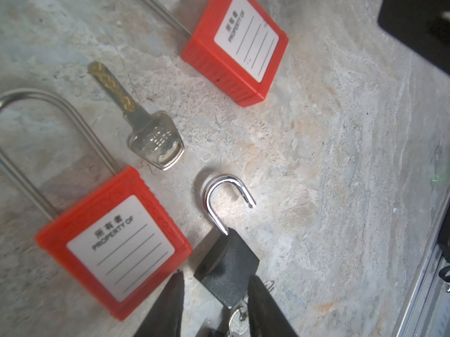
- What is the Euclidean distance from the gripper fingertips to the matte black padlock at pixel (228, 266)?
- I'd put it at 19 millimeters.
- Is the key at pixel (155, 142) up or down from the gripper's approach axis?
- To aim directly at the key at pixel (155, 142), the end effector must shift, in its own frame, up.
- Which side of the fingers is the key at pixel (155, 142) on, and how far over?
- Something like 28 millimeters left.
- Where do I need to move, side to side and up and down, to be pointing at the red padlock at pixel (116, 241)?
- The move is 37 millimeters left and 29 millimeters up.
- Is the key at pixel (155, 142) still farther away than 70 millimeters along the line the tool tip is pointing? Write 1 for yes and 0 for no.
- 0
